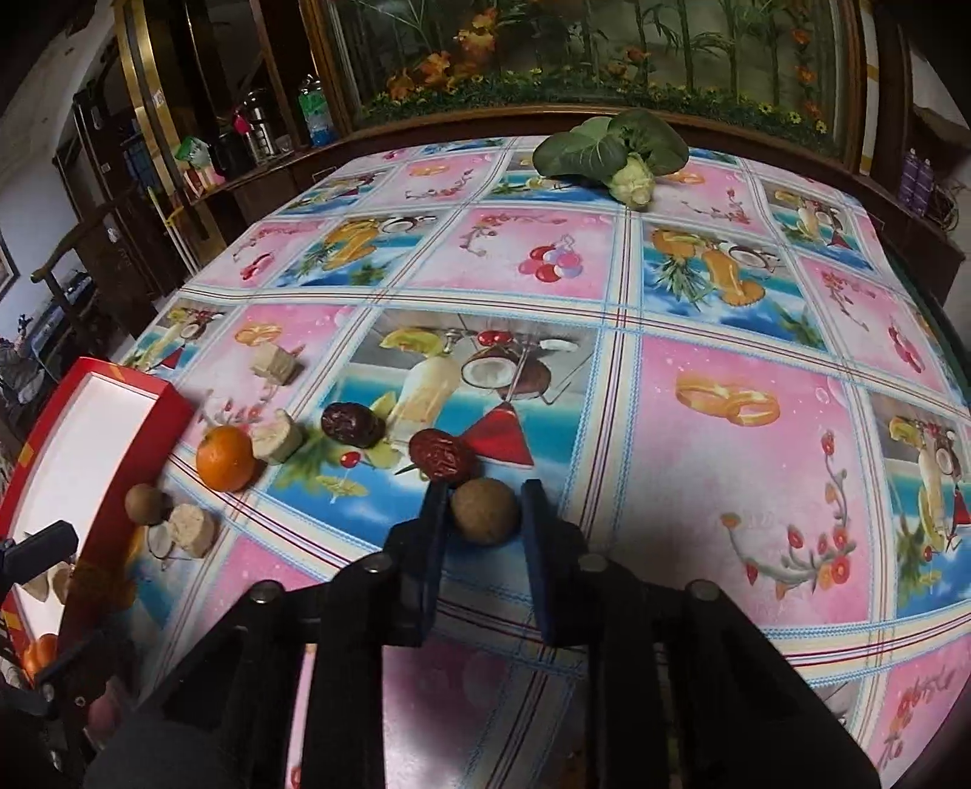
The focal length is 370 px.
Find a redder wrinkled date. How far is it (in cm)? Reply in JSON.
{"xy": [442, 456], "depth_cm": 13.2}
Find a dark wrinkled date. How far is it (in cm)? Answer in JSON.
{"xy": [352, 425], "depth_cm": 14.4}
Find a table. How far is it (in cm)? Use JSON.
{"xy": [697, 377], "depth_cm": 15.0}
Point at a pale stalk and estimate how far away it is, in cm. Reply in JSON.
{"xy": [633, 183], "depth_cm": 24.7}
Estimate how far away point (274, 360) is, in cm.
17.6
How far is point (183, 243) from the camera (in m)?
1.38
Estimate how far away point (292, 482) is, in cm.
14.7
